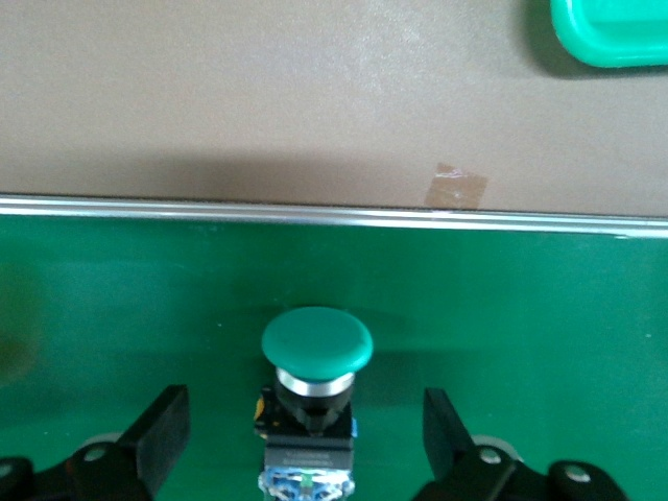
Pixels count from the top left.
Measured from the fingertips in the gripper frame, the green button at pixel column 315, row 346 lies 0.00 meters to the right, 0.03 meters up and 0.02 meters back.
